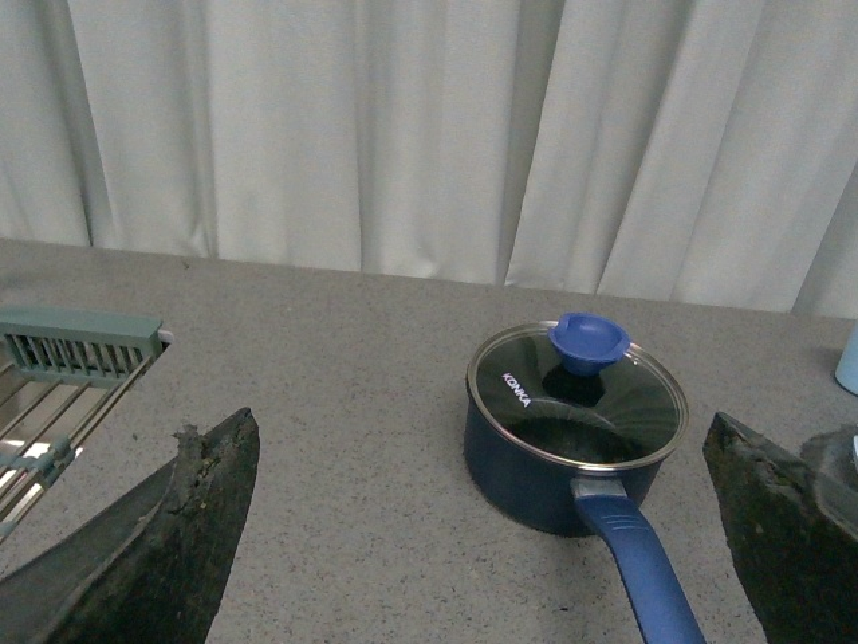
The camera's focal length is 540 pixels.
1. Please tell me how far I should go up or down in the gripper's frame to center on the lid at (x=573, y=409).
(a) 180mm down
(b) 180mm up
a
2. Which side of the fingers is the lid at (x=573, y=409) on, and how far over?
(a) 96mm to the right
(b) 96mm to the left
a
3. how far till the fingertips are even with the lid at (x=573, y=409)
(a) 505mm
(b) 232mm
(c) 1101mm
b
